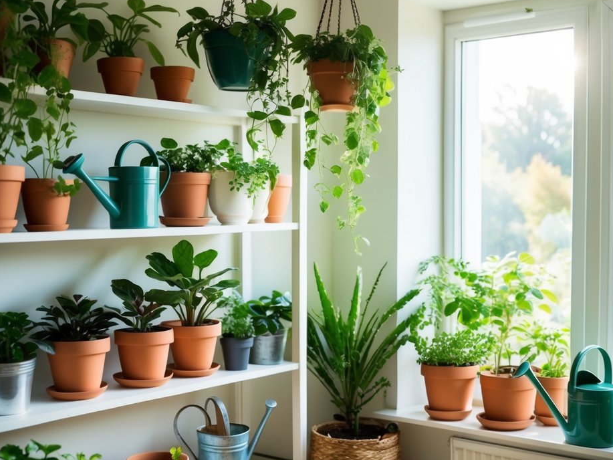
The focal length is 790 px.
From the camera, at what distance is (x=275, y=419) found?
314 centimetres

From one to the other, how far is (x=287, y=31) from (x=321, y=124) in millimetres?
703

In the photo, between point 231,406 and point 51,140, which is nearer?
point 51,140

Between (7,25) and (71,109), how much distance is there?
0.46 metres

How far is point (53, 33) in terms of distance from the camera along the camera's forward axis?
82.2 inches

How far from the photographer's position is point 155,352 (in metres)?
2.35

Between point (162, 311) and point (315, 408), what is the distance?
0.97m

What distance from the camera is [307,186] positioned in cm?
318

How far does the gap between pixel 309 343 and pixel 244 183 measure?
32.1 inches

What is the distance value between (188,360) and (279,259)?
73cm

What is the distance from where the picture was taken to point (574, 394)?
2614mm

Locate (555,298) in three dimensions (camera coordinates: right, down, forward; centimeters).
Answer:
(97, 27, 303)

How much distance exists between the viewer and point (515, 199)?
3165 mm

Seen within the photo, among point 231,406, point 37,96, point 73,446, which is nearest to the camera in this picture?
point 37,96

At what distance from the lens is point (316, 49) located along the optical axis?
2.58 m

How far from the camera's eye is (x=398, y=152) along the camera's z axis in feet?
10.1

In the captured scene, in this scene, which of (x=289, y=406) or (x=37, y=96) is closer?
(x=37, y=96)

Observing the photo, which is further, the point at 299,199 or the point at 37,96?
the point at 299,199

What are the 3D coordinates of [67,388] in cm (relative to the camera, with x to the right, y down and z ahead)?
(-65, 43, 219)

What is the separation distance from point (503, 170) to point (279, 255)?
98 cm

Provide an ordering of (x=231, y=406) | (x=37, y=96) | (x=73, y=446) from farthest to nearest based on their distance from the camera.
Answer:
(x=231, y=406) → (x=73, y=446) → (x=37, y=96)

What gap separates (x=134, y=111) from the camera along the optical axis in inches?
97.6

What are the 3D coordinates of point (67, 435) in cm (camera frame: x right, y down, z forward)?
(-73, 62, 243)
